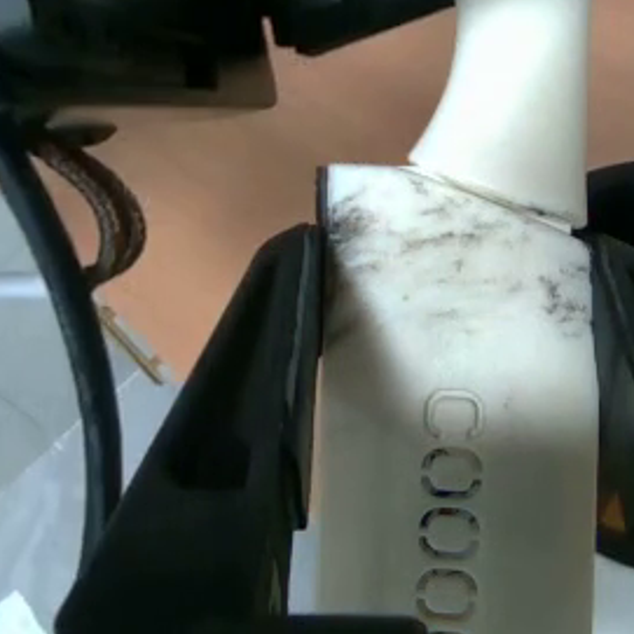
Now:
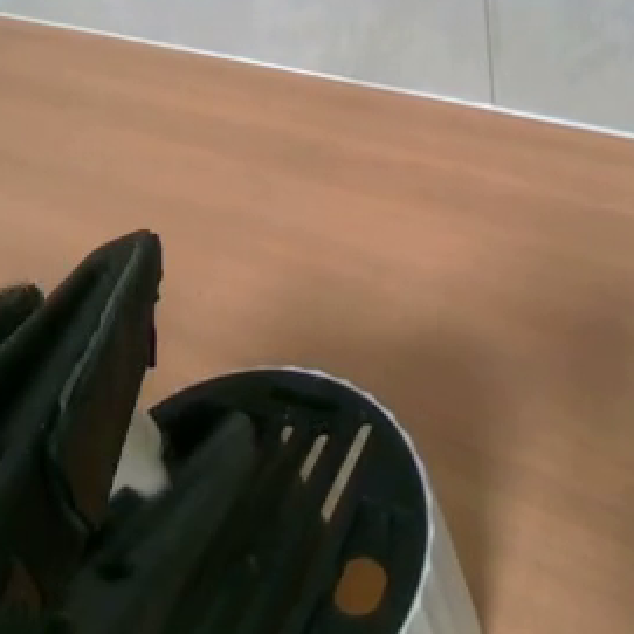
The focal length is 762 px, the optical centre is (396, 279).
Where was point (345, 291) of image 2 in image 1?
out of view
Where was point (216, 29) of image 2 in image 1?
out of view
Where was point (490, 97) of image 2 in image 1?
out of view
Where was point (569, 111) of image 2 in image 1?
out of view
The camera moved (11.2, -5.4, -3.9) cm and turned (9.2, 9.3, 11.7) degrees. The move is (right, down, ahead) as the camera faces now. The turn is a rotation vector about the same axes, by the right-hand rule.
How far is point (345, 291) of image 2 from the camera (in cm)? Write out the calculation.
In image 1: out of view, so can't triangulate
Estimated depth ≈ 63.6 cm
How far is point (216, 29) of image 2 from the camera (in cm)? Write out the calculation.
In image 1: out of view, so can't triangulate
Estimated depth ≈ 81.2 cm
